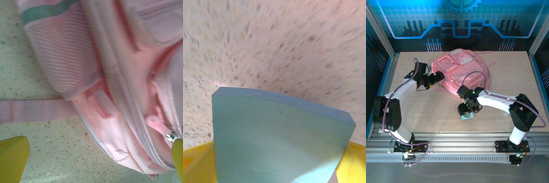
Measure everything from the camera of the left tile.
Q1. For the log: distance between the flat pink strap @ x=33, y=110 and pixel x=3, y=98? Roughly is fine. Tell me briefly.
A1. The vector from the flat pink strap @ x=33, y=110 to pixel x=3, y=98 has a length of 3 centimeters.

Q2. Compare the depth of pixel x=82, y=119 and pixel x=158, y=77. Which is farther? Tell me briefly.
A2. Of pixel x=82, y=119 and pixel x=158, y=77, the more remote from the camera is pixel x=82, y=119.

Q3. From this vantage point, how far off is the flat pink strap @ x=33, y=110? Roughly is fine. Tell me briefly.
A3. The estimated depth of the flat pink strap @ x=33, y=110 from the camera is 18 centimeters.

